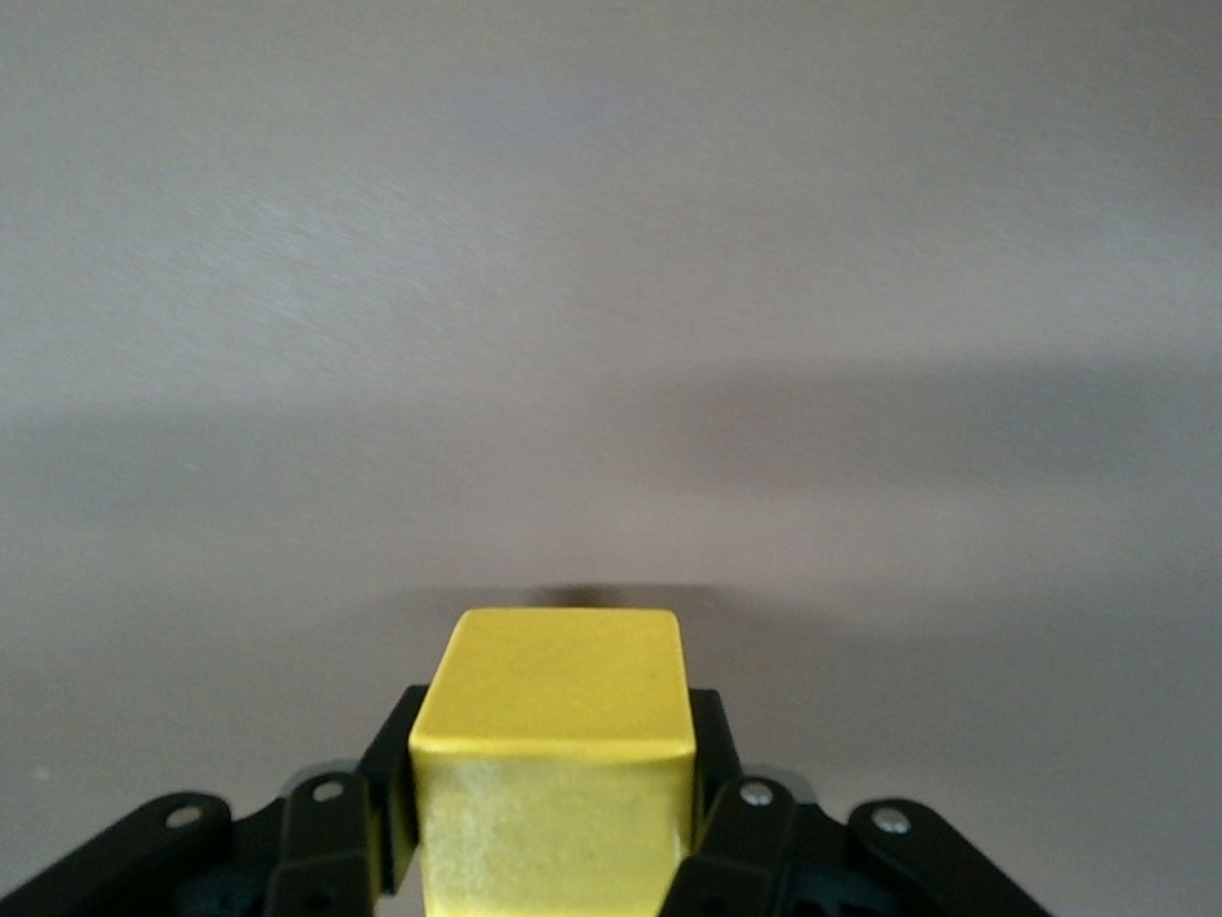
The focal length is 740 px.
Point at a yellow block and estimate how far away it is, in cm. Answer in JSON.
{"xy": [554, 740], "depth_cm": 12.2}
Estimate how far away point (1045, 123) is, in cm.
17.0
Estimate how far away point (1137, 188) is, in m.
0.17
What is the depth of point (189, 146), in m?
0.19
